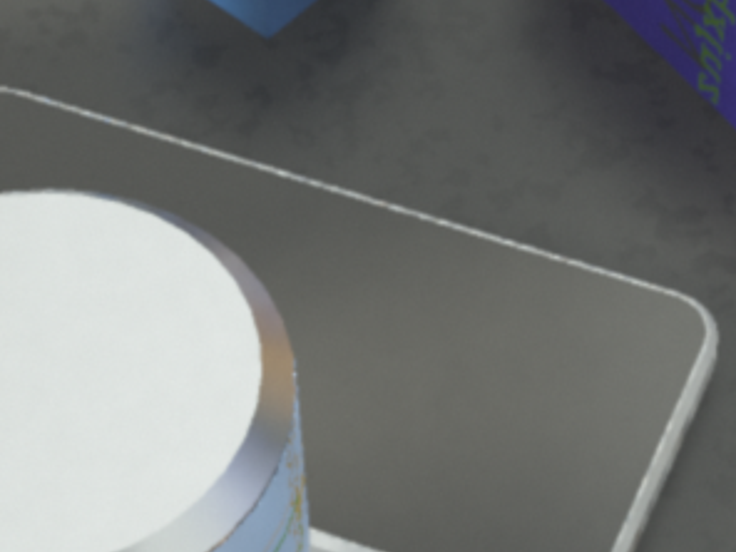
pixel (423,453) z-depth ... 498 mm
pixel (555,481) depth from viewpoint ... 494 mm
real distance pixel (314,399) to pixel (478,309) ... 34 mm
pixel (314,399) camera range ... 506 mm
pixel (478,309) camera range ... 516 mm
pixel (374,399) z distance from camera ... 505 mm
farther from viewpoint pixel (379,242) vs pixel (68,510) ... pixel (379,242)
